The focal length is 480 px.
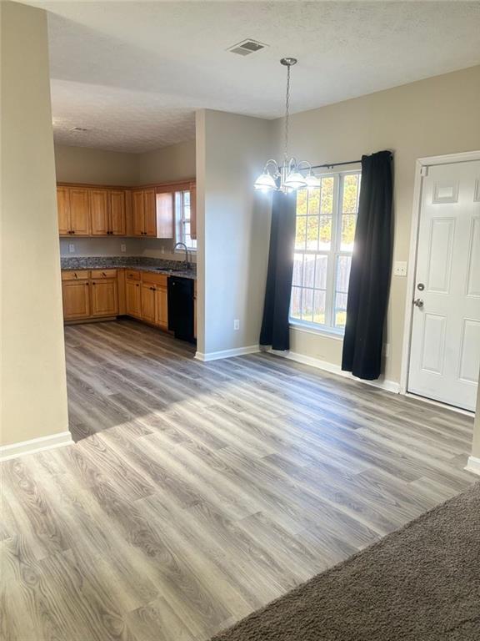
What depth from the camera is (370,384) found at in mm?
4836

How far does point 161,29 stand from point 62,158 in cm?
508

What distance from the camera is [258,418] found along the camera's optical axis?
3.96 meters

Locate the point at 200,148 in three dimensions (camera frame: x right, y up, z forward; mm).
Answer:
(-444, 1920, 5336)

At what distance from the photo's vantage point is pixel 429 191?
420 cm

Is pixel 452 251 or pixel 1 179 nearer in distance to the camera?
pixel 1 179

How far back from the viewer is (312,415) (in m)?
4.04

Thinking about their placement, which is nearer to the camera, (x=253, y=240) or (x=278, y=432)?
(x=278, y=432)

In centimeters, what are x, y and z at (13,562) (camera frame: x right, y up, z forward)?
(-106, -114, 223)

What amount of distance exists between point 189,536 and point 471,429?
2.51 meters

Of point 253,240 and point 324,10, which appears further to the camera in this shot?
point 253,240

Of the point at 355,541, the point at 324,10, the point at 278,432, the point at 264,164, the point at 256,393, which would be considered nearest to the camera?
the point at 355,541

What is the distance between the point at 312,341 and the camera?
5.55 metres

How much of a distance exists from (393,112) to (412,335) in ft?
6.81

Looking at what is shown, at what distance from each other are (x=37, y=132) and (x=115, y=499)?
232 cm

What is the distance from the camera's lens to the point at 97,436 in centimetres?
359

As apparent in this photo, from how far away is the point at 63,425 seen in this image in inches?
135

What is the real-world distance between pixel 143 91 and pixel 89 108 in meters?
1.00

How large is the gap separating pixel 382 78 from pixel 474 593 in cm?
385

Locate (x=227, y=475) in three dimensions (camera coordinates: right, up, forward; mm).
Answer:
(-83, -992, 3053)

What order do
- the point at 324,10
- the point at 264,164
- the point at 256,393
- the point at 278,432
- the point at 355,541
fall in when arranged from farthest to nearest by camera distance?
1. the point at 264,164
2. the point at 256,393
3. the point at 278,432
4. the point at 324,10
5. the point at 355,541

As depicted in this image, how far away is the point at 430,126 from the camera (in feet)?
13.5

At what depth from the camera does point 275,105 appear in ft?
16.6
